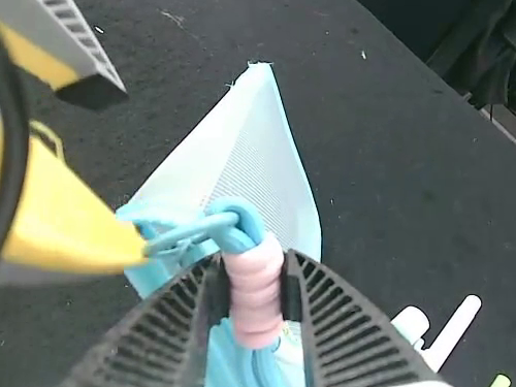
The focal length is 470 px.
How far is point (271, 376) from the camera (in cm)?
14.9
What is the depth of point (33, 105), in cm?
33.2
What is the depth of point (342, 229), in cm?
35.0
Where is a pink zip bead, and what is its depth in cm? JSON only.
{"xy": [255, 296], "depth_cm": 12.7}
